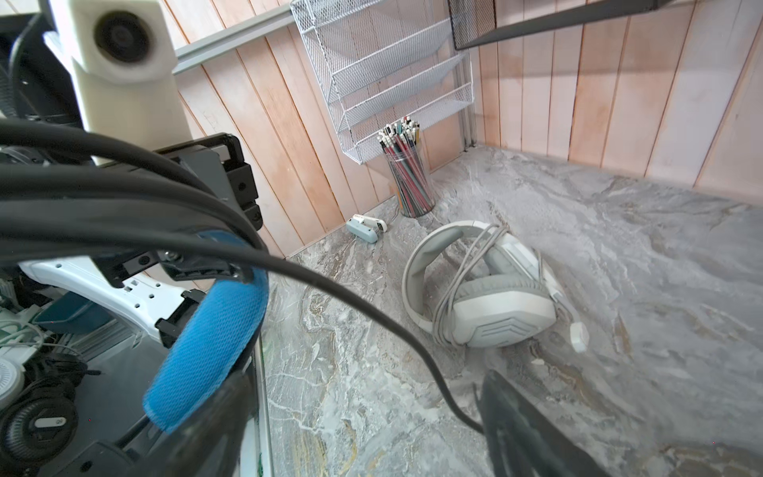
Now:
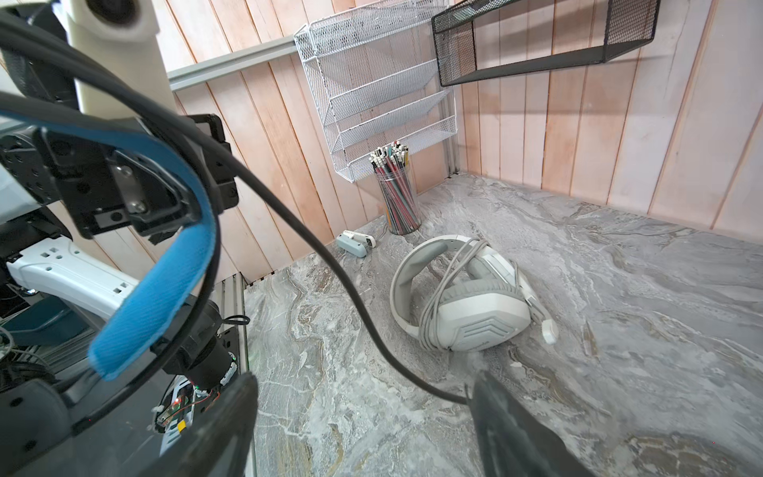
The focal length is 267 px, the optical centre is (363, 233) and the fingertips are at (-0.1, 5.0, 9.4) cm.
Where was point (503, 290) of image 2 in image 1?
[525, 287]
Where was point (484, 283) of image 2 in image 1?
[504, 279]
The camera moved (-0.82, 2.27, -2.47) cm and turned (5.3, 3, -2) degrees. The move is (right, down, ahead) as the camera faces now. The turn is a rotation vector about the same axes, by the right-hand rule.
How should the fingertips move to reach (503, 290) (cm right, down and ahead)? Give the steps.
Same point in image 1: (525, 287)
Lens distortion: small
Without the rotation = (525, 287) rotated by (-5.3, -3, 2) degrees = (508, 317)
Disparity in y = 317 - 290 = 27 px
Pixels from centre = 317 - 233 = 84 px
Depth = (focal length * move down - pixels from centre * move ahead) / disparity = (267 * 2.27 - 84 * (-2.47)) / 27 = (606.09 - (-207.48)) / 27 = 813.57 / 27 = 30.1 cm
Right of the camera ≈ 15.9 cm
Down from the camera ≈ 6.0 cm
Offset = (right, down, depth) - fingertips = (15.9, 6.0, 30.1) - (-0.1, 5.0, 9.4) = (16.0, 1.0, 20.7) cm
Between the fingers? no
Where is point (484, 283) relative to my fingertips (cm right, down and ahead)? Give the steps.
Same point in image 1: (504, 279)
Lens distortion: small
Without the rotation = (504, 279) rotated by (-5.3, -3, 2) degrees = (487, 308)
Disparity in y = 308 - 283 = 25 px
Pixels from centre = 308 - 233 = 75 px
Depth = (focal length * move down - pixels from centre * move ahead) / disparity = (267 * 2.27 - 75 * (-2.47)) / 25 = (606.09 - (-185.25)) / 25 = 791.34 / 25 = 31.7 cm
Right of the camera ≈ 14.5 cm
Down from the camera ≈ 5.5 cm
Offset = (right, down, depth) - fingertips = (14.5, 5.5, 31.7) - (-0.1, 5.0, 9.4) = (14.6, 0.5, 22.3) cm
Between the fingers? no
